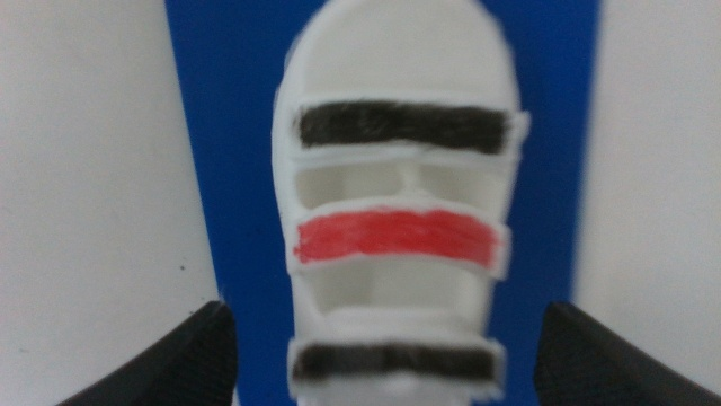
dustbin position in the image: dustbin not found
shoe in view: yes
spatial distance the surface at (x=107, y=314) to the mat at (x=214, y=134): 6.2 cm
